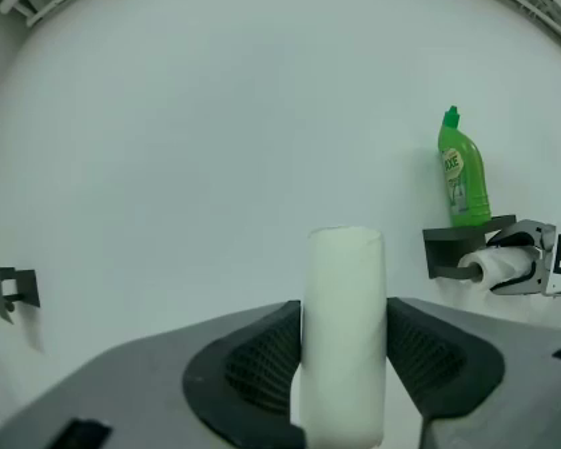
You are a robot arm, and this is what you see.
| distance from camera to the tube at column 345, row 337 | 3.1 inches |
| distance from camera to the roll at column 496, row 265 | 7.5 inches |
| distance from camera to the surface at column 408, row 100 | 12.9 inches |
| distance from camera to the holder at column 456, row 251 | 11.8 inches |
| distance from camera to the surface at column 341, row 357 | 3.0 inches |
